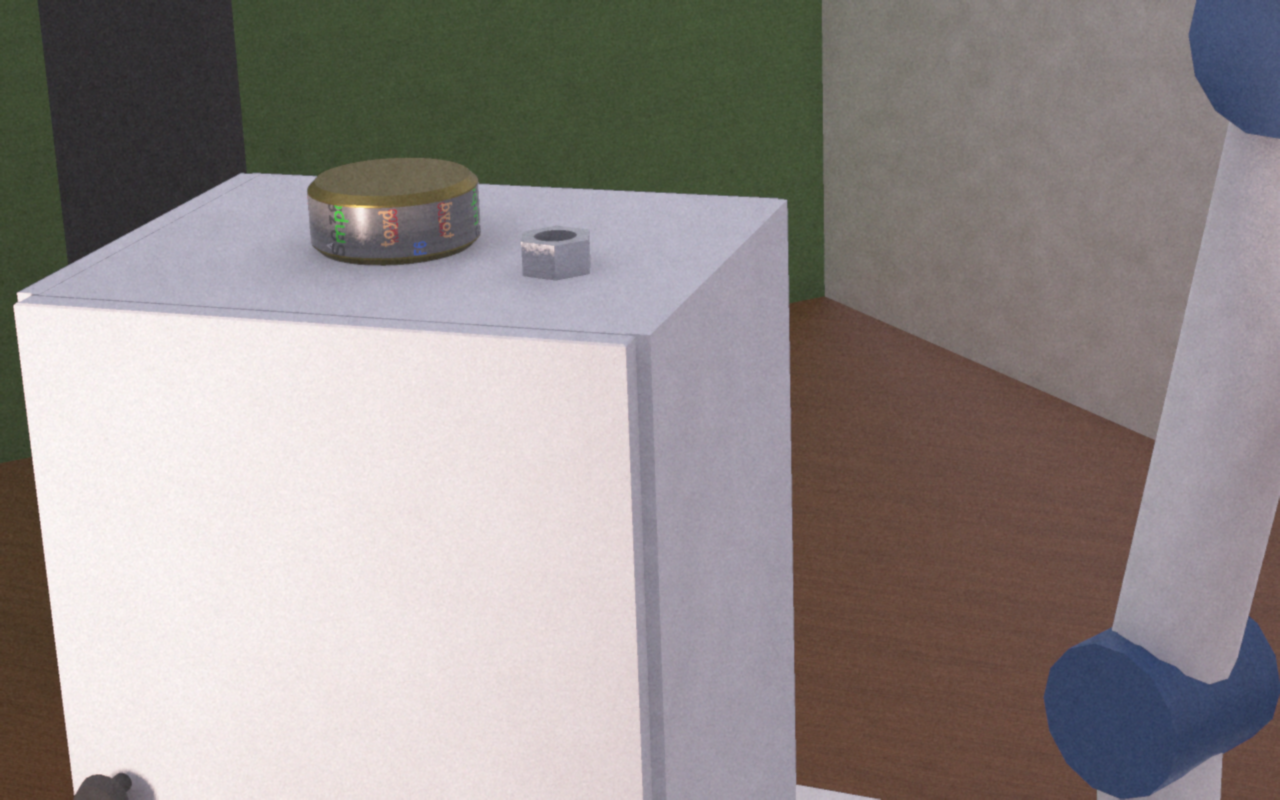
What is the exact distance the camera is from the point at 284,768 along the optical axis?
1.198 metres

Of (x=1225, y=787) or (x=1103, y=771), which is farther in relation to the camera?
(x=1225, y=787)

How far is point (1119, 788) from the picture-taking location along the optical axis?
4.640 ft

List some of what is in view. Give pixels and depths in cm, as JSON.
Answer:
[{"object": "can", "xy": [394, 211], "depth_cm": 118.4}]

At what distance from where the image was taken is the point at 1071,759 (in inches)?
56.57

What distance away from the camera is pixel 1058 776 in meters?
3.443

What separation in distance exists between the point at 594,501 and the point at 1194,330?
39.5 cm

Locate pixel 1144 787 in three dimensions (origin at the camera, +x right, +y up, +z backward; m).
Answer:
(0.287, -0.221, -1.400)

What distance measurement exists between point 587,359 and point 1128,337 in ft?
12.308

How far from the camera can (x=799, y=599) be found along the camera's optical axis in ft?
13.269

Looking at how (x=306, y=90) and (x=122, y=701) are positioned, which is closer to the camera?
(x=122, y=701)

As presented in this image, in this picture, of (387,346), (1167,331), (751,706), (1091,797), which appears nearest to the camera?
(387,346)

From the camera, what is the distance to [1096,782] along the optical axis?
4.680 ft

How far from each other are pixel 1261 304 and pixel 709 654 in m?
0.348

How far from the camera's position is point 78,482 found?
3.873 feet

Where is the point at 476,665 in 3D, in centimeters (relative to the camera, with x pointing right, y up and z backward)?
(-7.6, -12.4, -114.4)

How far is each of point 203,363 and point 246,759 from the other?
205mm

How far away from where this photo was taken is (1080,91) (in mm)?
4686
